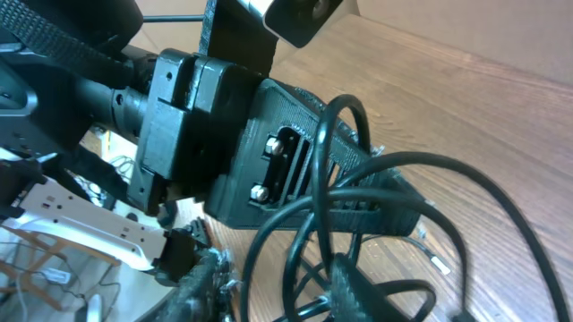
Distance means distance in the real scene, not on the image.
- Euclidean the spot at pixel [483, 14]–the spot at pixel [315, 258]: 23.7 in
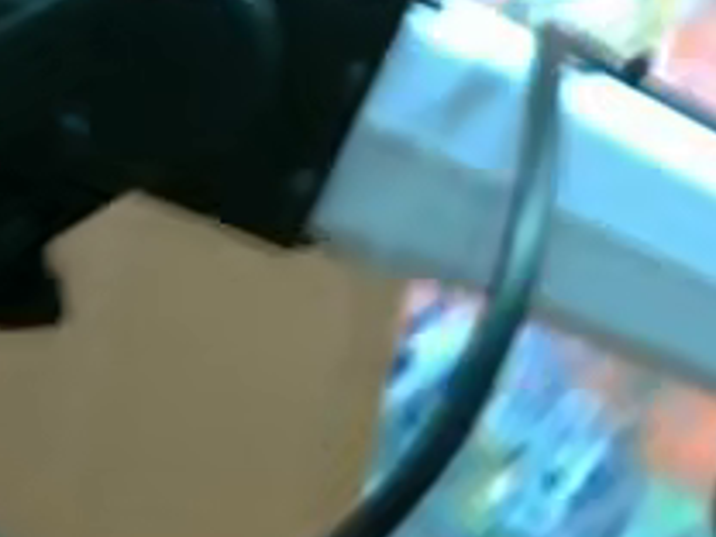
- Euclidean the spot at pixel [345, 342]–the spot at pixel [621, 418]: 10.9 in
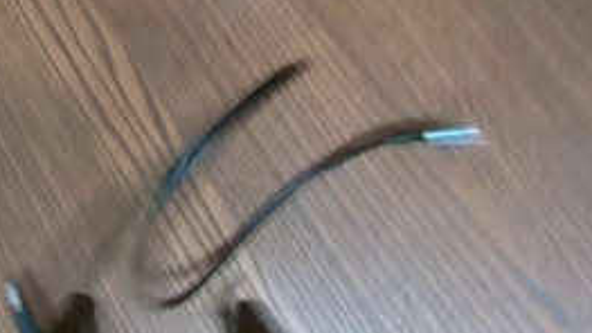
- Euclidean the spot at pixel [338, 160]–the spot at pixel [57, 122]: 6.3 in
